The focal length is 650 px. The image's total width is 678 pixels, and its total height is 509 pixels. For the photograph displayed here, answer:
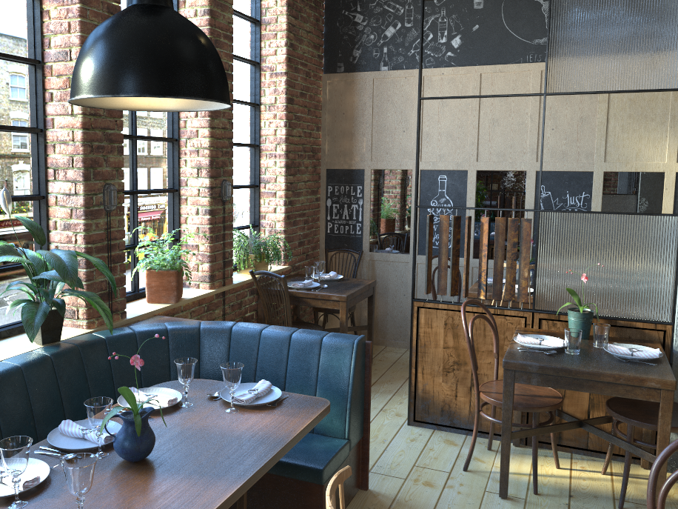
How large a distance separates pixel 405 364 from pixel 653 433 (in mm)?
2159

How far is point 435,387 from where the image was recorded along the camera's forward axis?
4.23m

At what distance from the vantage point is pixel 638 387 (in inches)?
123

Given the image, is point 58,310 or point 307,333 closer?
point 58,310

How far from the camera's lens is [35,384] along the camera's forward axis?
2725 millimetres

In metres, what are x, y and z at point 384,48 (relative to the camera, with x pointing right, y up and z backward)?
(0.40, 1.85, -5.87)

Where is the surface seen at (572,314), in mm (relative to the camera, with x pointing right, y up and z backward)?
(1290, -331, -3737)

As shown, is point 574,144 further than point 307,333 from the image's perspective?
Yes

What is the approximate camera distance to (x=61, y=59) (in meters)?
3.15

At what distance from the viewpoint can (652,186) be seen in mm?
5274

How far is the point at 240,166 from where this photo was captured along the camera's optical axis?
5291 millimetres

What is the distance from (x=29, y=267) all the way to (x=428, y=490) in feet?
7.49

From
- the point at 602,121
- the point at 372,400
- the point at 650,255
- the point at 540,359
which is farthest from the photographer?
the point at 602,121

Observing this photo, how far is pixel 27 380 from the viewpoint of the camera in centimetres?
270

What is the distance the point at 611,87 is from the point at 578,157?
1.78 m

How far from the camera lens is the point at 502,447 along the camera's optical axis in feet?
11.1

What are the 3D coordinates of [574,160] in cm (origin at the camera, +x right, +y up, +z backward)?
(190, 77, -544)

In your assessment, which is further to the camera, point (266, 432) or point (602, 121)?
point (602, 121)

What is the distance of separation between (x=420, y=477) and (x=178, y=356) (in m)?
1.46

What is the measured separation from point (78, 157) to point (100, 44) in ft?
4.74

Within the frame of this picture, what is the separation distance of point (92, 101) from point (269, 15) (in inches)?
138

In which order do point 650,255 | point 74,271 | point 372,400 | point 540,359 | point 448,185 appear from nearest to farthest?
point 74,271 < point 540,359 < point 650,255 < point 372,400 < point 448,185

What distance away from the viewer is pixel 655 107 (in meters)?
5.20
